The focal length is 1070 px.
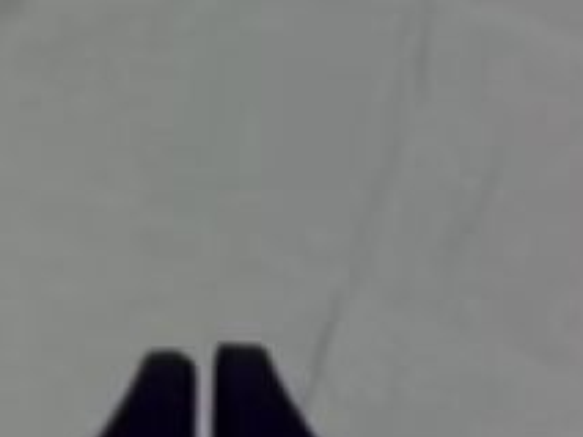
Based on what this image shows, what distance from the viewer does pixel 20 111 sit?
1.140 feet

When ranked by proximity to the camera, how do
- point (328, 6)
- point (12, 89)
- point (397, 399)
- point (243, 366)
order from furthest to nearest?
point (328, 6), point (12, 89), point (397, 399), point (243, 366)

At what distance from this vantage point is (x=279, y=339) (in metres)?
0.315

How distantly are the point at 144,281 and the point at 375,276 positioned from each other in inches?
2.90

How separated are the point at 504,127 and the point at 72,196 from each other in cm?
16.5

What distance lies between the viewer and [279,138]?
1.203ft

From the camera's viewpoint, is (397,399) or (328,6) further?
(328,6)

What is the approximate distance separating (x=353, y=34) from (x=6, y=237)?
16.7 centimetres

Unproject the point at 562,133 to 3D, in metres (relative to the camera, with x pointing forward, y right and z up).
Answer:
(0.404, 0.105, 0.032)

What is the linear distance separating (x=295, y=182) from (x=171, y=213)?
0.045 m

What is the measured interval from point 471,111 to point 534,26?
0.073 meters

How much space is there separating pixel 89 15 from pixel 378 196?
0.126m

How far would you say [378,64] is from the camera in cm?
40.3

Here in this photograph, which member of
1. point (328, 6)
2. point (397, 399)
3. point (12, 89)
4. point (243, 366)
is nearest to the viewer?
point (243, 366)

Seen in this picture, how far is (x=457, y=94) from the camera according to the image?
402 millimetres

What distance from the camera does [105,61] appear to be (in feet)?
1.221

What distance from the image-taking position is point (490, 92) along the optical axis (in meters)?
0.409

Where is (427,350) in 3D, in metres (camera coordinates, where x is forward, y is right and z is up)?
(0.326, 0.042, -0.041)

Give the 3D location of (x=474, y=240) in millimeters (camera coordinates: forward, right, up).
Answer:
(359, 62, -8)

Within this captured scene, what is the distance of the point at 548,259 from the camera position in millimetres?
361

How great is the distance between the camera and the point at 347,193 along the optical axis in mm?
357

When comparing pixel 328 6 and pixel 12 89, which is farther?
pixel 328 6
